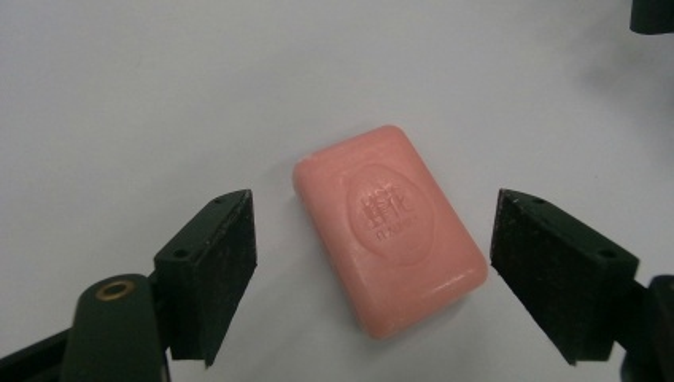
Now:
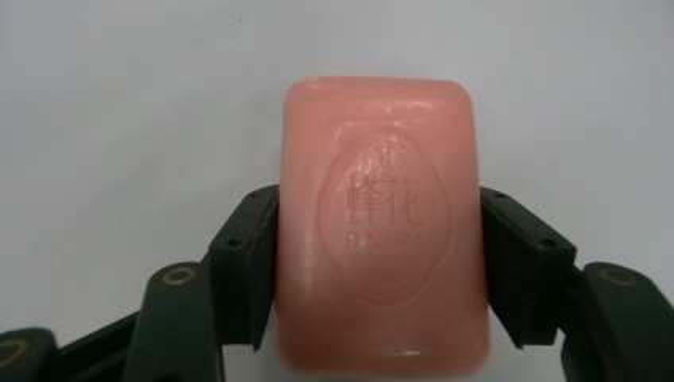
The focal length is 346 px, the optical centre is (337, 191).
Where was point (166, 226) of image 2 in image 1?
hidden
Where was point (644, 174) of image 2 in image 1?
[566, 196]
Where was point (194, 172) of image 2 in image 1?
hidden
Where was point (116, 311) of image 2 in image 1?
hidden
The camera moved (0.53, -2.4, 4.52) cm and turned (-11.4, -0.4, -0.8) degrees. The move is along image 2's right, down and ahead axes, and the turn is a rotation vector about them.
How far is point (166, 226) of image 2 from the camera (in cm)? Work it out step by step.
Same point in image 1: hidden, so can't triangulate
Depth ≈ 11.1 cm
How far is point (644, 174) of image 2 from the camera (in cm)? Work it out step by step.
Same point in image 1: (566, 196)
Lens distortion: small
With the camera's turn undone = (566, 196) rotated by (11.4, 0.4, 0.8) degrees = (574, 130)
Parallax in x = 574 - 644 = -70 px
Pixels from centre = 574 - 337 = 237 px
Depth = (focal length * move right - pixels from centre * move ahead) / parallax = (346 * 0.53 - 237 * 4.52) / (-70) = (183.38 - 1071.24) / (-70) = -887.86 / (-70) = 12.7 cm
